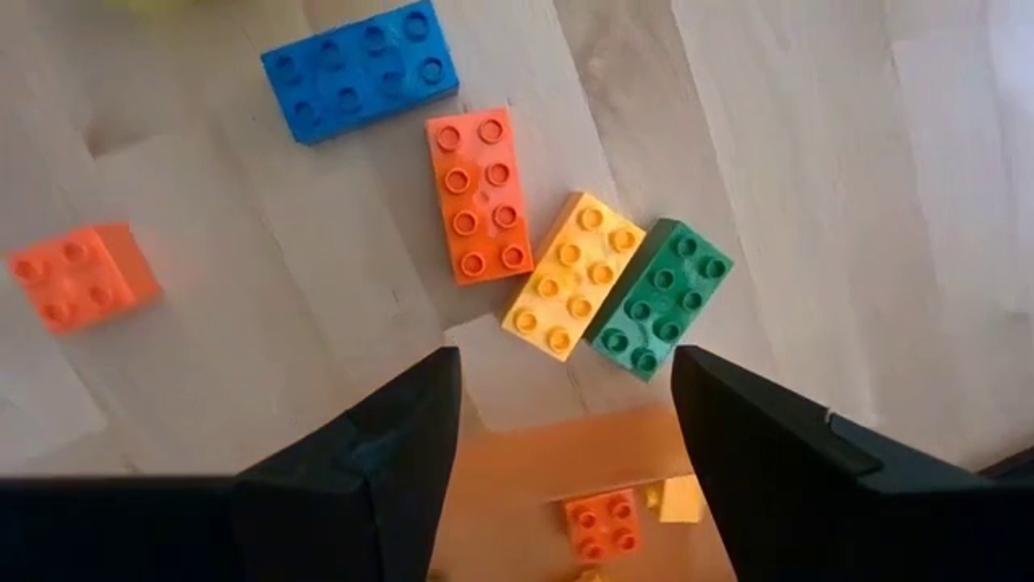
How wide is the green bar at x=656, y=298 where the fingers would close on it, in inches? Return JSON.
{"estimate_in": 1.4}
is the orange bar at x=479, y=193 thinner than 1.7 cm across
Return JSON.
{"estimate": false}
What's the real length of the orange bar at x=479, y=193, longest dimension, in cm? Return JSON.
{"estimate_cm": 6.3}
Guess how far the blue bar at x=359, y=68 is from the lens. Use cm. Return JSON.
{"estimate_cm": 18.6}
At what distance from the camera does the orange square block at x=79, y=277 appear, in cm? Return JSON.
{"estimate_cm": 18.5}
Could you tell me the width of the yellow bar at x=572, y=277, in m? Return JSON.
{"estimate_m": 0.031}
